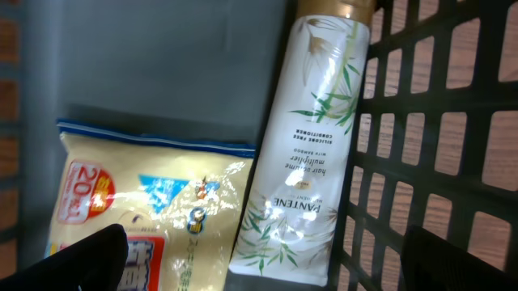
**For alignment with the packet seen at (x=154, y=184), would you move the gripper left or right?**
Left.

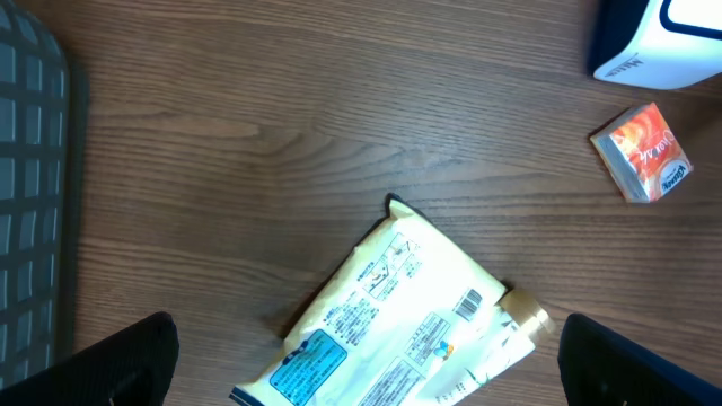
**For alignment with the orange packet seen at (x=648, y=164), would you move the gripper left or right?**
Right.

